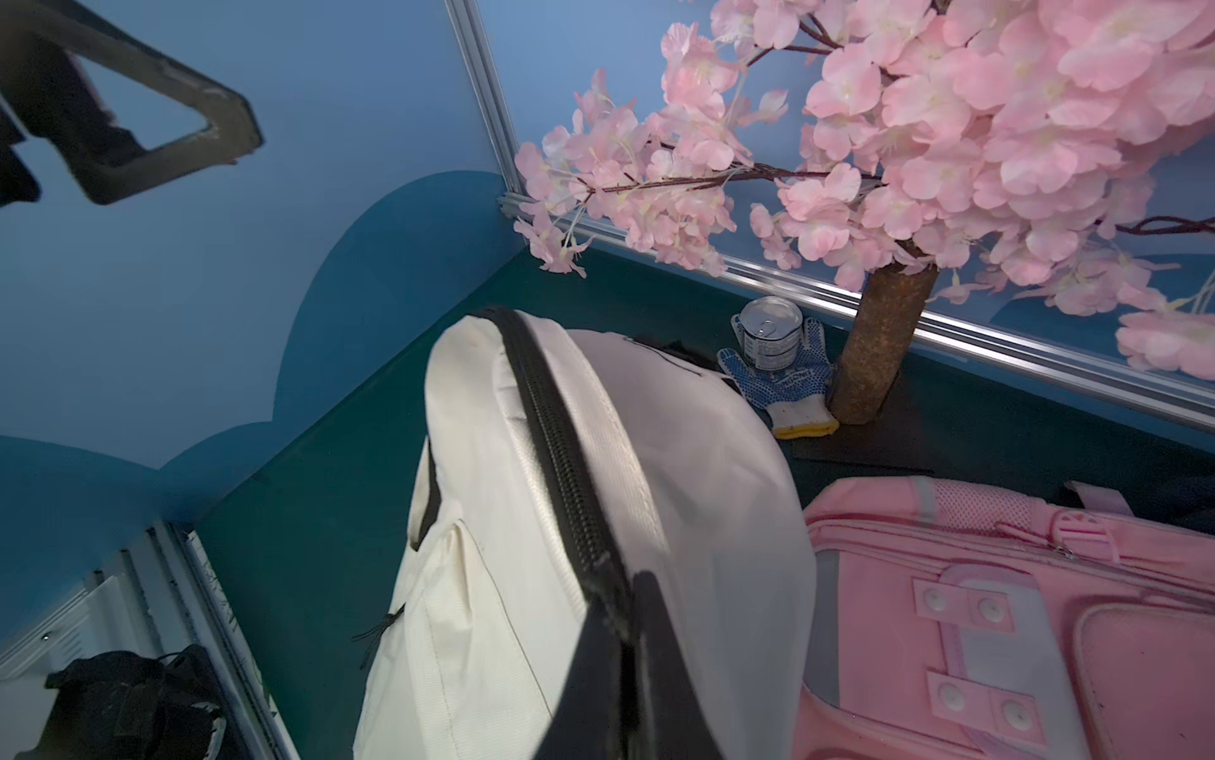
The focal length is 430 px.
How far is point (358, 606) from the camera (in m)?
0.478
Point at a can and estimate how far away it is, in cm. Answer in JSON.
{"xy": [766, 325], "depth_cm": 57.4}
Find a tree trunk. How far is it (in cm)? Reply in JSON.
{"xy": [896, 294], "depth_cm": 38.2}
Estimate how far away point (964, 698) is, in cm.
29.5
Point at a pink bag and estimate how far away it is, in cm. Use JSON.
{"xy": [1014, 626], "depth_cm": 31.0}
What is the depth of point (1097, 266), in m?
0.283
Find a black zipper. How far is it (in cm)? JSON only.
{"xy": [601, 574], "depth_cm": 8.7}
